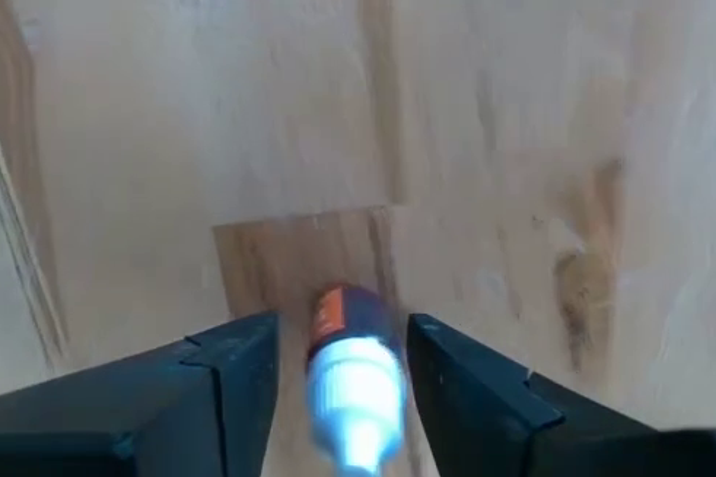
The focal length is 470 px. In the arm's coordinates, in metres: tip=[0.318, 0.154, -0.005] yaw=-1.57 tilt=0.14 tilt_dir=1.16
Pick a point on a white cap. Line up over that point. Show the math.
White cap: pixel (356, 387)
Spot straight below the gripper: (350, 331)
Gap right in the picture: about 0.002 m
Gap up in the picture: about 0.005 m (measured in the arm's xy plane; from this camera angle, the point appears below the landing spot)
Picture right, in the arm's axes = (cos(yaw), sin(yaw)) = (cos(-1.57), sin(-1.57)) = (0.001, -1.000)
Picture up, in the arm's axes = (-sin(yaw), cos(yaw)) = (1.000, 0.001)
Move = gap right * picture right + gap up * picture up = 0.002 * (0.001, -1.000) + 0.005 * (1.000, 0.001) = (0.005, -0.002) m
Target = tip + move = (0.318, 0.154) + (0.005, -0.002) = (0.323, 0.152) m
Distance to move = sqrt(0.005^2 + (-0.002)^2) = 0.005 m
Already lined up (within 0.02 m)? 0.005 < 0.02, so yes
